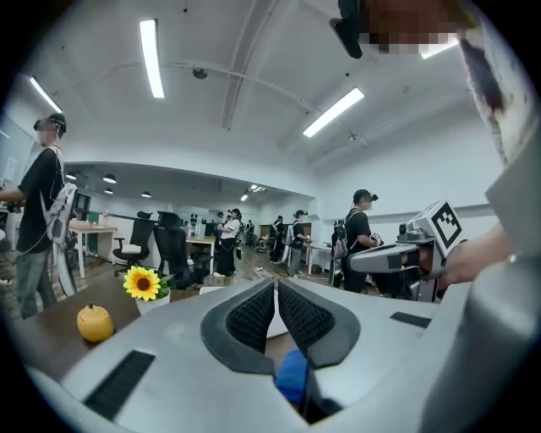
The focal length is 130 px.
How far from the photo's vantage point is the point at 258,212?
5095mm

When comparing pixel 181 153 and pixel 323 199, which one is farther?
pixel 323 199

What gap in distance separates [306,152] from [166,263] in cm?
380.9

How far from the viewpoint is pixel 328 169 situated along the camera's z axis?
3.309 m

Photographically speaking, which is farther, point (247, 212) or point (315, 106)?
point (247, 212)

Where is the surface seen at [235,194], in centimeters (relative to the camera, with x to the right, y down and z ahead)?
(-144.5, -83.7, 474.9)

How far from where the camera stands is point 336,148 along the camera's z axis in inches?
103.28

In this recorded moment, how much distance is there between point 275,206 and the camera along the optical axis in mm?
5215

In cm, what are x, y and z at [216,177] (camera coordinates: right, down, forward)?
(-122.1, -86.0, 257.9)

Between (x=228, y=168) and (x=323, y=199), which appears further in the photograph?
(x=323, y=199)

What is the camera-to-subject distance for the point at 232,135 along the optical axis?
8.629 feet

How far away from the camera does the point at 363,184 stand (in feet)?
7.914

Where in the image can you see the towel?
(294, 375)

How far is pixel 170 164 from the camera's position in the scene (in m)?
2.092

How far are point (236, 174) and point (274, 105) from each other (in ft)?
5.357

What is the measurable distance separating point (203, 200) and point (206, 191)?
332mm

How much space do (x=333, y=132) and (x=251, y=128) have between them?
1.907m

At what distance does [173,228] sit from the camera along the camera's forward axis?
3.460 feet
